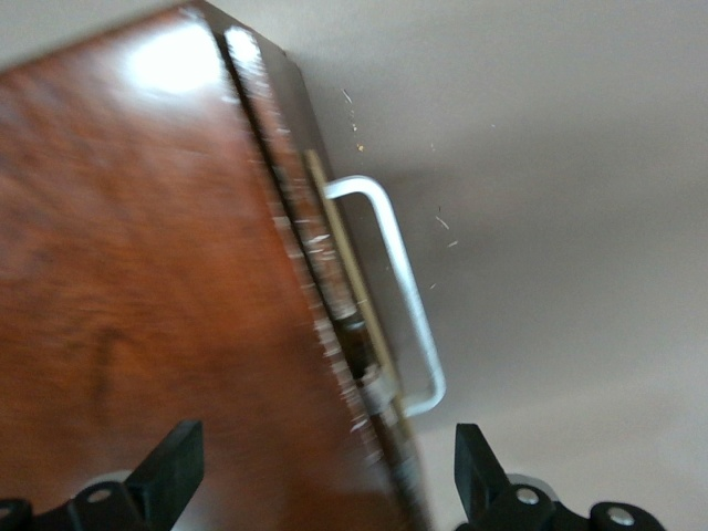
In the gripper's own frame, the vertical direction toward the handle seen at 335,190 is up.
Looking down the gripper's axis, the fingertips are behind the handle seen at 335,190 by 12.0 centimeters.
